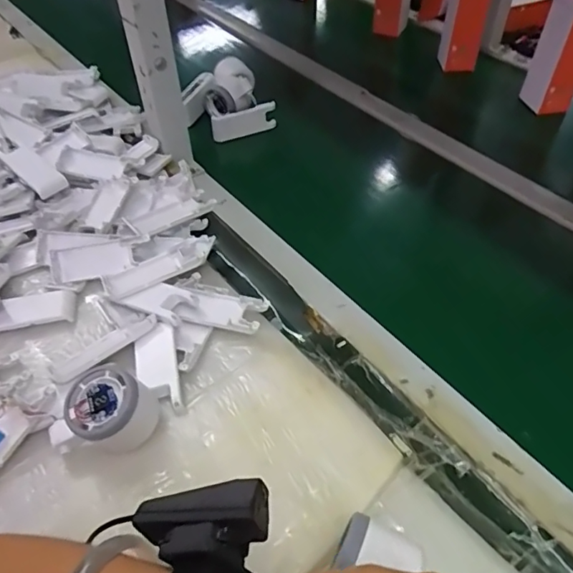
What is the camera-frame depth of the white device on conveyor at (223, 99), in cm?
80.6
